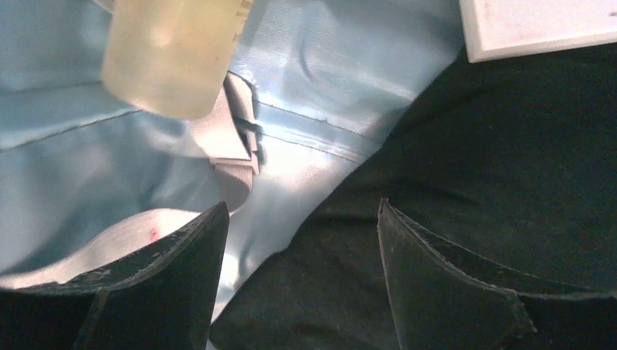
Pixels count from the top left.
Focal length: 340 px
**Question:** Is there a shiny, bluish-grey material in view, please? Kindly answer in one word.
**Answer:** Yes

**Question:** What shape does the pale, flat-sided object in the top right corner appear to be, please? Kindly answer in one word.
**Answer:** Rectangular

**Question:** which is nearer, point 457,223 or point 519,298
**Answer:** point 519,298

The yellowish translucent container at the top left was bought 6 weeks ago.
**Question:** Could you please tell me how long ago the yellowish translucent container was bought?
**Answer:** It was bought 6 weeks ago.

**Question:** Which is the closer of the two, the black garment at 480,179 or the pale bottle at 171,46?
**Answer:** pale bottle

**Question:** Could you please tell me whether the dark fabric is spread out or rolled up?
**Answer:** The dark fabric is spread out.

